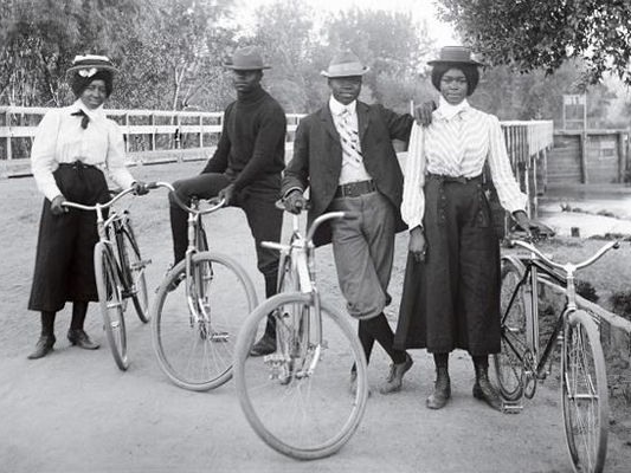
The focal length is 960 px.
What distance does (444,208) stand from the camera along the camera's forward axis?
16.5 ft

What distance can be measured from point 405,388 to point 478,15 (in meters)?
6.71

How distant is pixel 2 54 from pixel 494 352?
67.6 feet

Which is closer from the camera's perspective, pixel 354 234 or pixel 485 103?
pixel 354 234

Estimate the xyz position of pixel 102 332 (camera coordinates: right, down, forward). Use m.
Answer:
(-1.49, 0.68, 6.75)

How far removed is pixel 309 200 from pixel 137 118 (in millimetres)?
23430

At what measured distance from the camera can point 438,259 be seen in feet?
16.6

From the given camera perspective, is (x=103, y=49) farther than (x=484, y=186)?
Yes

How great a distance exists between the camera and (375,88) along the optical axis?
7495 centimetres

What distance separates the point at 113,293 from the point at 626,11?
22.2 ft

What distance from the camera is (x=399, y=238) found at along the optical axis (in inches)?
543

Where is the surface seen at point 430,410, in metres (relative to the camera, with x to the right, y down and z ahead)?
(0.61, 0.93, 5.12)

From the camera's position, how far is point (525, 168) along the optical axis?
41.1m

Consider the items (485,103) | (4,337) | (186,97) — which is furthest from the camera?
(485,103)

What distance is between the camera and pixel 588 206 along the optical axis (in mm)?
45585

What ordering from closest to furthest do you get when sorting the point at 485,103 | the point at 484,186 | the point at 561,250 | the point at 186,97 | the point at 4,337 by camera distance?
1. the point at 484,186
2. the point at 4,337
3. the point at 561,250
4. the point at 186,97
5. the point at 485,103

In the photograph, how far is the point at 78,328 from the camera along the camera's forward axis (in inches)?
249

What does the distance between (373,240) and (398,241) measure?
8.03m

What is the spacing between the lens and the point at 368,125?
5185mm

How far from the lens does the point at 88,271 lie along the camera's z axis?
6.16 metres

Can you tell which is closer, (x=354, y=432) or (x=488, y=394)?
(x=354, y=432)

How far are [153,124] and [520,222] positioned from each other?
21.1 meters

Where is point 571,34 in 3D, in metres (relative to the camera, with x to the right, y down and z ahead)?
(2.74, -2.16, 10.28)
